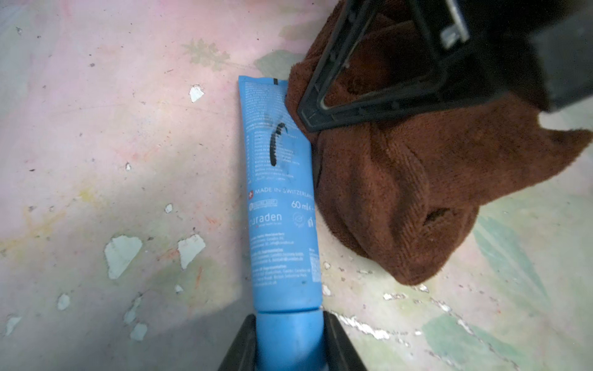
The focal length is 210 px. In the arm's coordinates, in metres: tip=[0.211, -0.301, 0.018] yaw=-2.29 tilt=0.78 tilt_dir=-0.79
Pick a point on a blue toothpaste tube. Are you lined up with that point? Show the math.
Blue toothpaste tube: at (281, 202)
Where the gripper would land if lowered straight down: (290, 315)
Error right in the picture ≈ -0.005 m
Error up in the picture ≈ 0.046 m
Picture right, in the arm's axes = (cos(yaw), sin(yaw)) = (cos(-2.29), sin(-2.29)) = (-0.659, -0.752)
Picture up, in the arm's axes = (-sin(yaw), cos(yaw)) = (0.752, -0.659)
Move = error right × picture right + error up × picture up = -0.005 × (-0.659, -0.752) + 0.046 × (0.752, -0.659) = (0.038, -0.027) m
Goal = tip + move = (0.211, -0.301) + (0.038, -0.027) = (0.249, -0.328) m
Distance to move = √(0.038² + (-0.027)²) = 0.047 m
Lined up (within 0.02 m)? 0.047 ≥ 0.02, so no
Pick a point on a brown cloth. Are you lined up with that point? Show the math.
Brown cloth: at (406, 179)
Where the gripper would land if lowered straight down: (290, 315)
Error right in the picture ≈ 0.048 m
Error up in the picture ≈ 0.053 m
Picture right, in the arm's axes = (cos(yaw), sin(yaw)) = (cos(-2.29), sin(-2.29)) = (-0.659, -0.752)
Picture up, in the arm's axes = (-sin(yaw), cos(yaw)) = (0.752, -0.659)
Move = error right × picture right + error up × picture up = 0.048 × (-0.659, -0.752) + 0.053 × (0.752, -0.659) = (0.008, -0.071) m
Goal = tip + move = (0.211, -0.301) + (0.008, -0.071) = (0.219, -0.372) m
Distance to move = √(0.008² + (-0.071)²) = 0.071 m
Lined up (within 0.02 m)? 0.071 ≥ 0.02, so no
